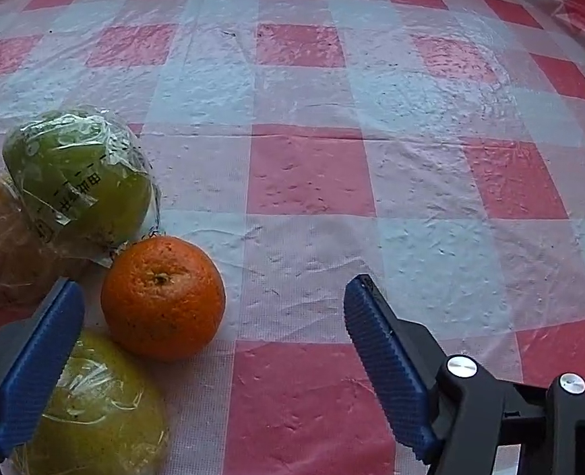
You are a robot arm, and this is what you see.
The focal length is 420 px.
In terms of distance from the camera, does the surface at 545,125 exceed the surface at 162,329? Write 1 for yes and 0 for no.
1
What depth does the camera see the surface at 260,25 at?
26.5 cm
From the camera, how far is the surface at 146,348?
12.2 cm
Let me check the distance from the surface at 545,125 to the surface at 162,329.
25.2 cm
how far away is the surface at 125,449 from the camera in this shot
10.3 cm
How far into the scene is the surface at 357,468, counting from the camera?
12.3 cm
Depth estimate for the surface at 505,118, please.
22.7 cm
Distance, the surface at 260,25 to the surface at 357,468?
27.0 cm
